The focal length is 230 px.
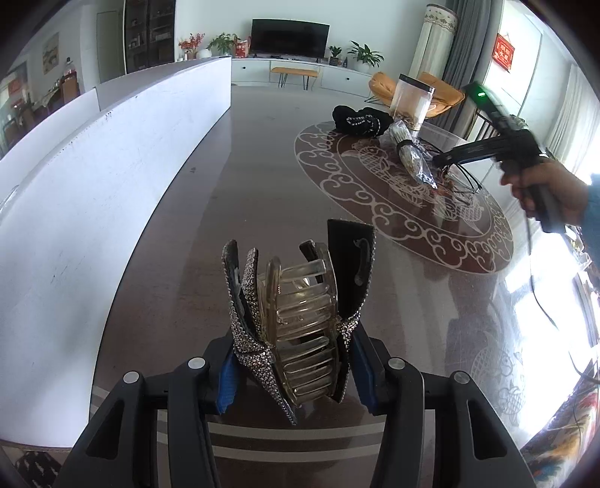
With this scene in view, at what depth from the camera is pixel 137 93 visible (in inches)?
3.98

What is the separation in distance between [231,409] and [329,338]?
6.9 centimetres

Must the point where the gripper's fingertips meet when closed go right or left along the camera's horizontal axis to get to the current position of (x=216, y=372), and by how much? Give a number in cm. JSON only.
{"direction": "left", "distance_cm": 2.7}

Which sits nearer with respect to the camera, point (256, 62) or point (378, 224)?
point (378, 224)

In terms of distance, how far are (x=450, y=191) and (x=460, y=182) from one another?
0.208 ft

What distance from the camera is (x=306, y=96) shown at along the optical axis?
431 mm

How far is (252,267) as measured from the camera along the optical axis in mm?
90

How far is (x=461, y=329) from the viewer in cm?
14.2

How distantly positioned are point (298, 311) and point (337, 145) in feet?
0.877

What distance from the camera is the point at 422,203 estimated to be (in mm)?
230

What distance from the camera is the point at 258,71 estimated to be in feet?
6.504

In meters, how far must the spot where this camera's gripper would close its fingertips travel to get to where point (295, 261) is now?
0.046

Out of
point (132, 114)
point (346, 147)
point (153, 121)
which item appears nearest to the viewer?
point (132, 114)

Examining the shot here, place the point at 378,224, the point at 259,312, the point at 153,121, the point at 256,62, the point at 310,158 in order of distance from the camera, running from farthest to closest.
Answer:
1. the point at 256,62
2. the point at 310,158
3. the point at 378,224
4. the point at 153,121
5. the point at 259,312

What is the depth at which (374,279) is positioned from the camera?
16.1 centimetres

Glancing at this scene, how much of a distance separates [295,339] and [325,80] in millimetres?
2916

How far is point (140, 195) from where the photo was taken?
5.76 inches

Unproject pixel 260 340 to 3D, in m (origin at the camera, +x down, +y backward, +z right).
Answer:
(0.029, -0.080, -0.012)

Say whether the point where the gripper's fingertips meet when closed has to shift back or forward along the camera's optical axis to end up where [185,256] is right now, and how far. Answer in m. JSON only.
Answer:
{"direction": "forward", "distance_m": 0.022}

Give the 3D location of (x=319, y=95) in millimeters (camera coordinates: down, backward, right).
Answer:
(-394, -450, 60)

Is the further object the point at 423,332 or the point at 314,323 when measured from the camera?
the point at 423,332

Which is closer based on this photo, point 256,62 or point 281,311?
point 281,311

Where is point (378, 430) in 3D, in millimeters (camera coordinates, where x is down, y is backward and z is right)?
(97, -100, 48)

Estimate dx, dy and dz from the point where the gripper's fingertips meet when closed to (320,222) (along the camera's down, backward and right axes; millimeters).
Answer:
(-66, -57, 22)

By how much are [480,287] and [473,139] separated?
2.556 metres

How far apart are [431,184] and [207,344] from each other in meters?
0.308

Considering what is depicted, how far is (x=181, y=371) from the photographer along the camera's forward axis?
67 millimetres
